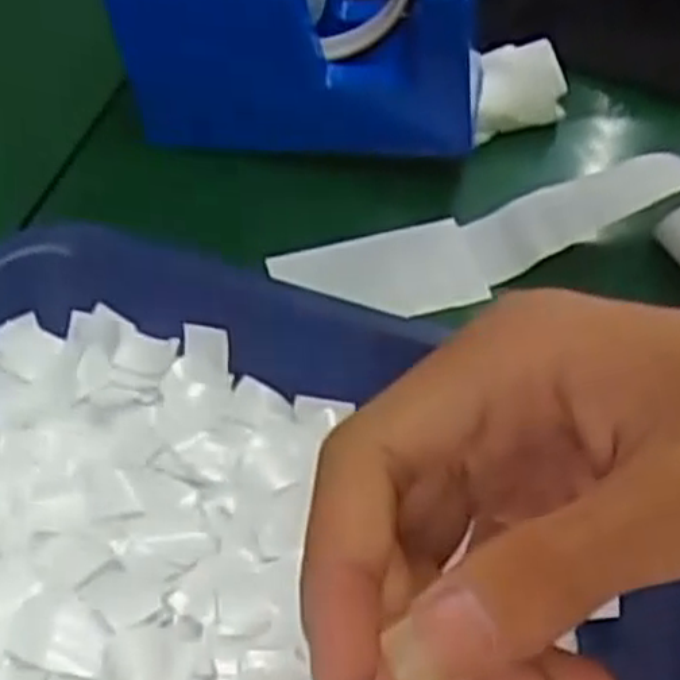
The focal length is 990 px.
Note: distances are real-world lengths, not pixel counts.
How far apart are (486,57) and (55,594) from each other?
267mm

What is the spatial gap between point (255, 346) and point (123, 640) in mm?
101

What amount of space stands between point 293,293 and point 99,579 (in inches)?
4.13

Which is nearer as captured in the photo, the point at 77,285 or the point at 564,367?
the point at 564,367

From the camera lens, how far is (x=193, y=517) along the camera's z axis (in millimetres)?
296

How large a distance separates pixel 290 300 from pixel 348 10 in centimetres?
13.6

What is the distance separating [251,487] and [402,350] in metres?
0.063

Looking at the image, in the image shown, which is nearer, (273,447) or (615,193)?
(273,447)

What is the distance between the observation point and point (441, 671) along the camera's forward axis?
6.40 inches

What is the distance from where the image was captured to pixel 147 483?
11.80 inches

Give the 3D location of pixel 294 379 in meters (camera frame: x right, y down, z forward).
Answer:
(-0.015, 0.013, 0.322)

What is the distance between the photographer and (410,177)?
41.0 centimetres

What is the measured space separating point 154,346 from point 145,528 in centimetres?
6.6

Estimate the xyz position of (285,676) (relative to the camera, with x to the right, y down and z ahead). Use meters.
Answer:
(-0.015, 0.090, 0.262)

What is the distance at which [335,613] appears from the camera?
0.559 feet

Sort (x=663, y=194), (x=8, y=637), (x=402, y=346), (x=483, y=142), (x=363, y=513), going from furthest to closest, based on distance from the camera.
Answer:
(x=483, y=142)
(x=663, y=194)
(x=402, y=346)
(x=8, y=637)
(x=363, y=513)

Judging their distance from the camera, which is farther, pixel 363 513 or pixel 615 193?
pixel 615 193

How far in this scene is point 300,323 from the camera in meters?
0.316

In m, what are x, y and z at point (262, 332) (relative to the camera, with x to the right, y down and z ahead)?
(-0.025, -0.002, 0.318)

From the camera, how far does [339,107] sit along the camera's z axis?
0.381 meters

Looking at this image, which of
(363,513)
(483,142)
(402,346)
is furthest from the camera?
(483,142)

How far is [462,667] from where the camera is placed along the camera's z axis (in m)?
0.163

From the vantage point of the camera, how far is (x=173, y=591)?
0.907 ft
